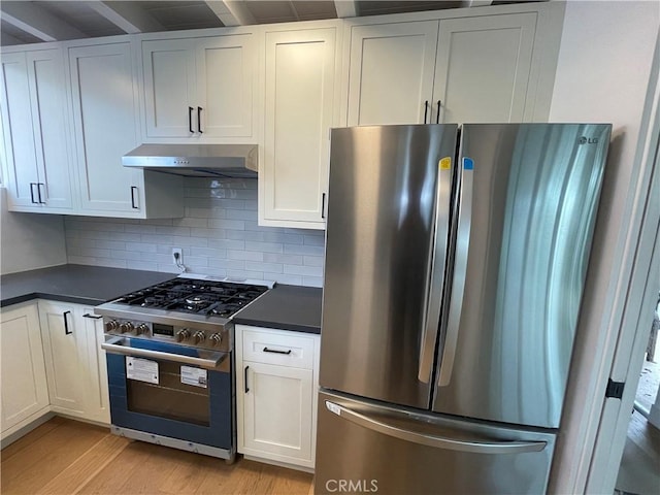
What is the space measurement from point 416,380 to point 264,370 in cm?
84

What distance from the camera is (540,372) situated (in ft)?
3.52

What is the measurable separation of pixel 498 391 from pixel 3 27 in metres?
3.57

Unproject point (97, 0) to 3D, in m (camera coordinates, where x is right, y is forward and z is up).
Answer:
(-1.18, 1.48, 1.25)

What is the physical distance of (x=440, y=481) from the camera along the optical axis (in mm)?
1178

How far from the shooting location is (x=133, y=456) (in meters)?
1.81

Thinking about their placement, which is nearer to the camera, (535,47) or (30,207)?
(535,47)

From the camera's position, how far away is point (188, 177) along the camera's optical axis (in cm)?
222

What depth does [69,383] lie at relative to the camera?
192cm

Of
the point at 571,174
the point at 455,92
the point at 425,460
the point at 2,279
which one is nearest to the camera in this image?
the point at 571,174

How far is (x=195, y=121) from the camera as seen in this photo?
1767 mm

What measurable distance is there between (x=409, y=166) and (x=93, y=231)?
8.70ft

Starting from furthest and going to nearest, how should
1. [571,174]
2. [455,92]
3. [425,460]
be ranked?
[455,92], [425,460], [571,174]

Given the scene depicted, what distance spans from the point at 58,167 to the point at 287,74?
1.74 metres

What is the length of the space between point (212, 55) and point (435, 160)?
148 cm

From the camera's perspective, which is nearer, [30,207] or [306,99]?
[306,99]

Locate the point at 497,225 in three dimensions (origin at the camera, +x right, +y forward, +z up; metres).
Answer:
(0.59, 1.03, 0.08)

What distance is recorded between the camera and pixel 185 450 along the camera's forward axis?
1.77 m

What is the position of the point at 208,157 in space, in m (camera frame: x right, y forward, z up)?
(-0.66, 1.60, 0.49)

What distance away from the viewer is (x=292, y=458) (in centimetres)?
166

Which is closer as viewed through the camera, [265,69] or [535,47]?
[535,47]

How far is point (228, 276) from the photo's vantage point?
2232 mm

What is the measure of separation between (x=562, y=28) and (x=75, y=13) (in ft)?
8.90
